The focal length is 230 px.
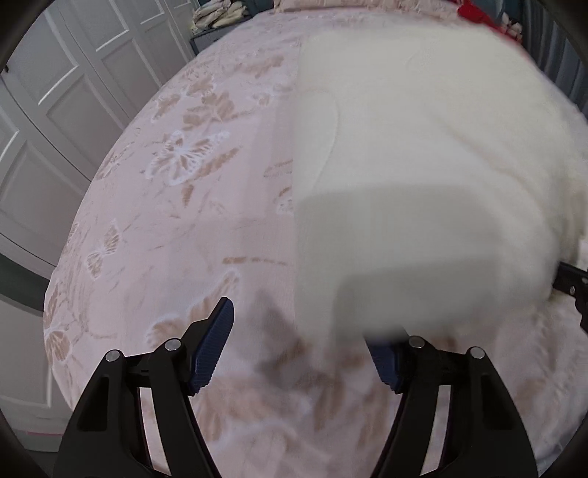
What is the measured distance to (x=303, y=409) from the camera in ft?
0.370

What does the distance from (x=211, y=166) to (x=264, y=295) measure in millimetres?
150

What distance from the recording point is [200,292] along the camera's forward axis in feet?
0.522

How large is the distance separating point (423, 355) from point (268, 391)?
3.98 inches

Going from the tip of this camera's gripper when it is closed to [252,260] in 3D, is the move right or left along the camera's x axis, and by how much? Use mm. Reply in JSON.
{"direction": "left", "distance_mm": 31}

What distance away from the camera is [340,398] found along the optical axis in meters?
0.113

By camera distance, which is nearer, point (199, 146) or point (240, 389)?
point (240, 389)

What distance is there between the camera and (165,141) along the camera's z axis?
26.7 centimetres

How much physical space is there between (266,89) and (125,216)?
262 mm

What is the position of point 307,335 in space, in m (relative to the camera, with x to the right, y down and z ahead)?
(0.008, 0.061, 0.135)

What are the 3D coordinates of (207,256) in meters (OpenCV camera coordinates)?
(-0.070, 0.014, 0.173)

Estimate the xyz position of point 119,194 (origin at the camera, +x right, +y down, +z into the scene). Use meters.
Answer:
(-0.236, -0.060, 0.237)

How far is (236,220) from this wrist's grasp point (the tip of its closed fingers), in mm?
88

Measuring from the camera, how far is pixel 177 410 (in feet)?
0.143

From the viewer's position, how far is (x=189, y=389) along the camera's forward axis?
6.0cm

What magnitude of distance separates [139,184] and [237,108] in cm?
16.6

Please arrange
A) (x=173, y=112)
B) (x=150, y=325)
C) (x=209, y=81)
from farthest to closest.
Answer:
(x=209, y=81) > (x=173, y=112) > (x=150, y=325)

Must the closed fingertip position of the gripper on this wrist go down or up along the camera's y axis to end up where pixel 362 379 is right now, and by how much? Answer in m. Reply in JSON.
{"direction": "down", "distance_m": 0.052}

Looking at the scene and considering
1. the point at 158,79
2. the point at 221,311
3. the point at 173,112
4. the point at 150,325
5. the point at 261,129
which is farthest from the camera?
the point at 158,79

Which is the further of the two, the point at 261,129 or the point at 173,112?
the point at 173,112

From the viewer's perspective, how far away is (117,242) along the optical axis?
19.9cm

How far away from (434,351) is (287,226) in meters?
0.134

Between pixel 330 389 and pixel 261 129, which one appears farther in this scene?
pixel 261 129

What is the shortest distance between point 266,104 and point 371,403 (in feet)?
1.086

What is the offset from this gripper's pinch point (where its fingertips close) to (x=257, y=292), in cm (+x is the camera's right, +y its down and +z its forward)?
(-2.5, 0.3, 2.3)

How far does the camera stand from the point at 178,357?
0.068 metres

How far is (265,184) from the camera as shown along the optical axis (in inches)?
7.74
